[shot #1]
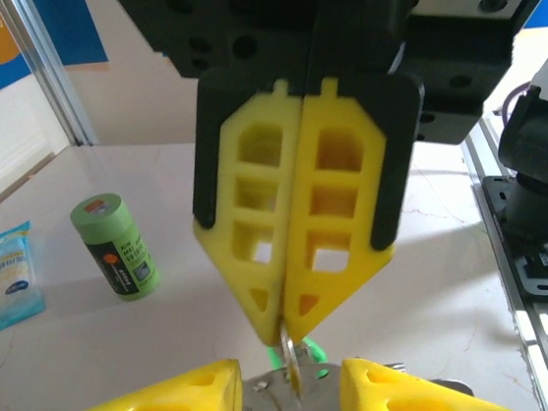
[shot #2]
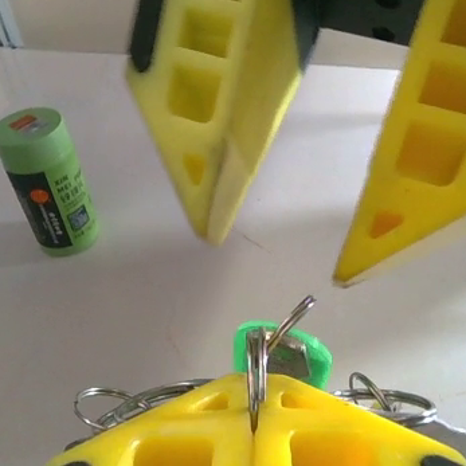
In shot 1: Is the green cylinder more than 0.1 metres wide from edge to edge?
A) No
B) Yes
A
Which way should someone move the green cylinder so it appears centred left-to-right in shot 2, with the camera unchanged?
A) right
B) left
A
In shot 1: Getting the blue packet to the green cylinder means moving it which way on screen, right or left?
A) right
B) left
A
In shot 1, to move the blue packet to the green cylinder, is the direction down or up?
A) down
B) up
B
